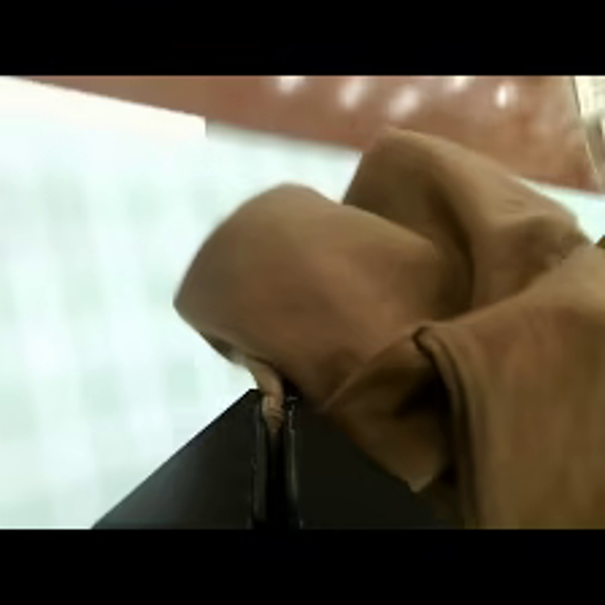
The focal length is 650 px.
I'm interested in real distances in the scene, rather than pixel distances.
Measure how far point column 71, row 430 and point column 152, row 347 are from each other. Answer in a sentence.
Answer: Measured point to point, point column 71, row 430 and point column 152, row 347 are 10.7 cm apart.
Determine whether point column 185, row 203 is positioned farther from the camera than point column 74, row 430.
Answer: Yes
Tell me the distance from the camera to point column 71, row 430. Answer in a sentence.
Answer: Along the camera's viewing axis, point column 71, row 430 is 51.0 cm out.
Work out how far point column 287, row 147 is from point column 212, row 220. Answer in a sentence.
Answer: Point column 287, row 147 and point column 212, row 220 sit about 18.5 cm from each other.
